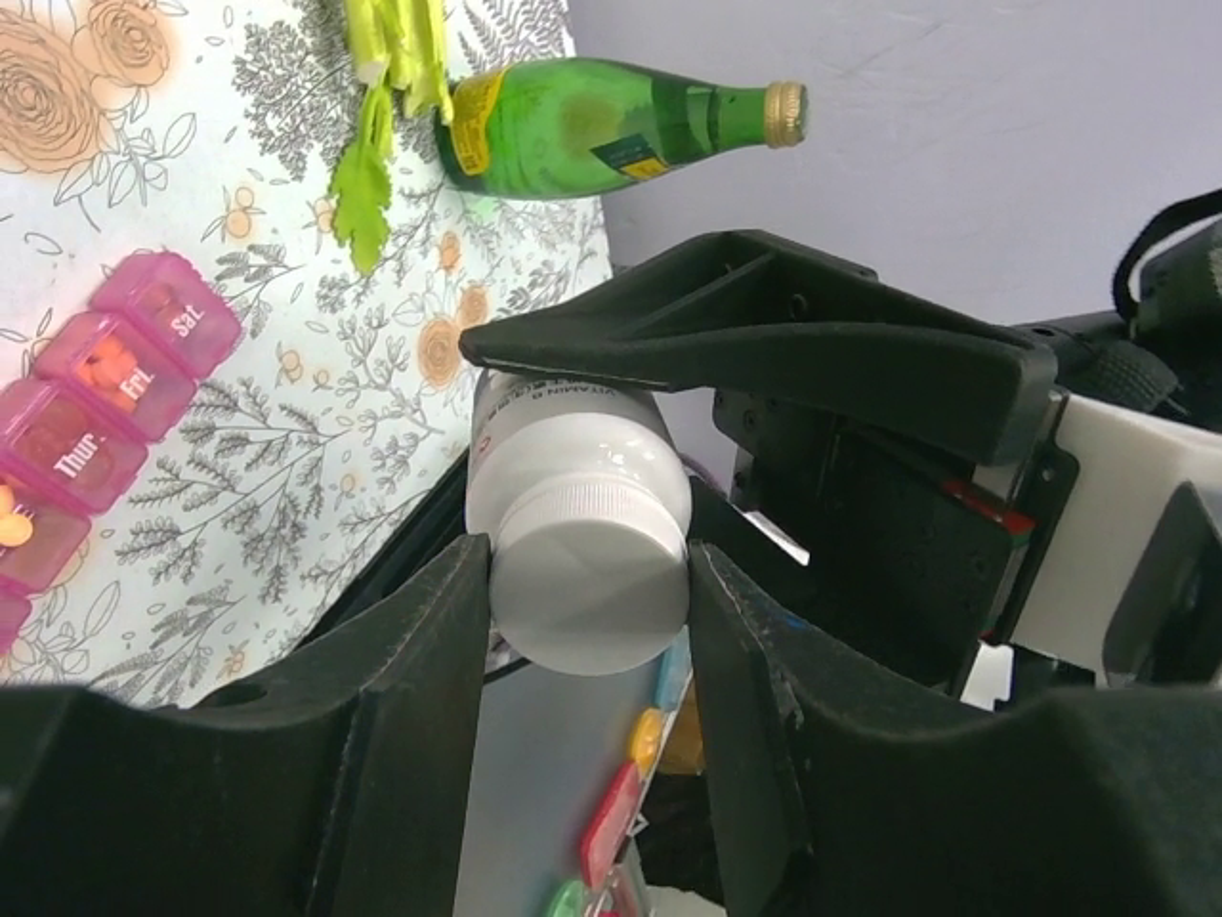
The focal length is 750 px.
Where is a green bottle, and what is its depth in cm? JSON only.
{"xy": [569, 125], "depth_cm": 35.9}
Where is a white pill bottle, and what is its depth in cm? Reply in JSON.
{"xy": [579, 491], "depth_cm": 13.9}
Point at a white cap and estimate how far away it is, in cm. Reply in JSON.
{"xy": [587, 591], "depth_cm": 14.0}
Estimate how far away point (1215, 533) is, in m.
0.12
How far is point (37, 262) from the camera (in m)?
0.23
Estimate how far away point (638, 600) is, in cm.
14.1
